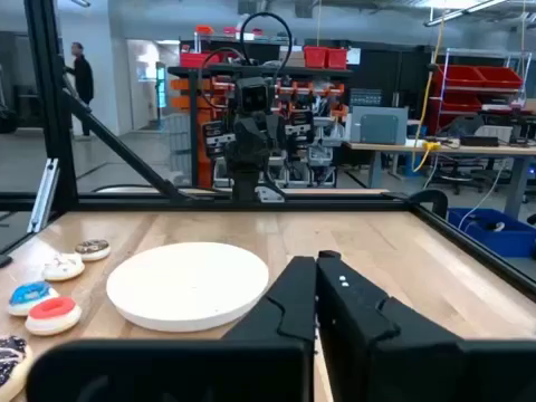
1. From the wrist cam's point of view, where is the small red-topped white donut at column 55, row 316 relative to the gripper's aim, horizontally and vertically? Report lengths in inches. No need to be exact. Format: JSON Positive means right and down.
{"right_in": -9, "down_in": 7}
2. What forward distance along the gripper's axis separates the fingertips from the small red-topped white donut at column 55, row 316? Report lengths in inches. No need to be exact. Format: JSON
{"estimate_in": 8}
